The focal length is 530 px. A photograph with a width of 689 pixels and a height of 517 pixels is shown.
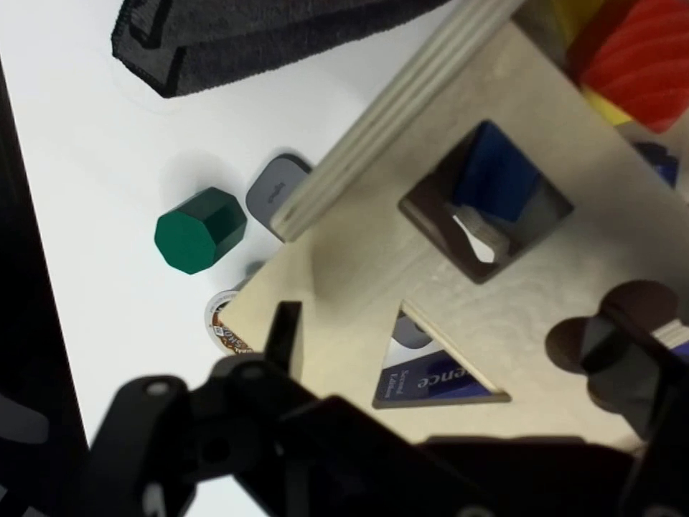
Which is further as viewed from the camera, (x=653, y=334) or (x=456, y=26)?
(x=653, y=334)

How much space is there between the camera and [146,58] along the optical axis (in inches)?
11.33

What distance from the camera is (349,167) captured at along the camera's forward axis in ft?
0.455

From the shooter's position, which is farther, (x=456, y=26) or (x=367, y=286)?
(x=367, y=286)

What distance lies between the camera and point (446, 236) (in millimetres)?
154

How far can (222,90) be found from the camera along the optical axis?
29.1 cm

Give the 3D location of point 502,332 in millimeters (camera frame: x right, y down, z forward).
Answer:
(48, 22, 160)

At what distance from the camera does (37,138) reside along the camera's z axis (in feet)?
1.127

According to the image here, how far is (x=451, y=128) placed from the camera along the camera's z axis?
132 millimetres

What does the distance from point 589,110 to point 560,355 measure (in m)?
0.075

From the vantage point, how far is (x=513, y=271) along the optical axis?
0.491 ft

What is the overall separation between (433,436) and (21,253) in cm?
164.0

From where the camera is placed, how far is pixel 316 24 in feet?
0.819

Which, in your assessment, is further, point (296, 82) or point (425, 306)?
point (296, 82)

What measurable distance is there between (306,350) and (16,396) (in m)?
0.749

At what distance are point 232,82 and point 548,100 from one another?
196 mm

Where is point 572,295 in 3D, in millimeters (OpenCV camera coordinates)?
(64, 10, 149)

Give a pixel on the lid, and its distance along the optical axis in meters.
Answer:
[489,309], 0.157 meters
